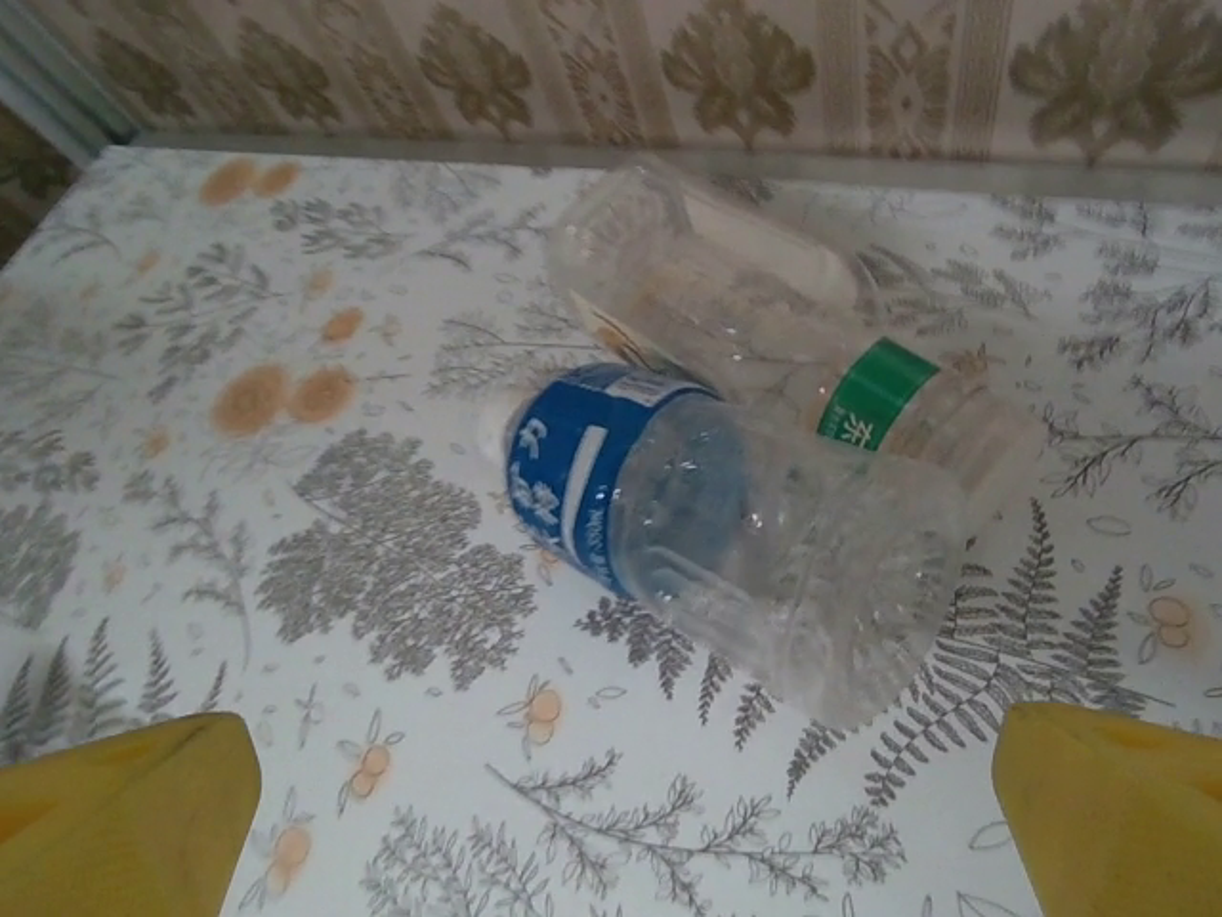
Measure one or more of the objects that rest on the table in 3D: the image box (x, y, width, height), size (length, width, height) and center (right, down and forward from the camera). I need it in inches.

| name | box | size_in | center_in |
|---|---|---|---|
| clear plastic bottle | [502, 363, 464, 365] | [4.9, 2.5, 2.5] | [1.2, 0.9, 8.4] |

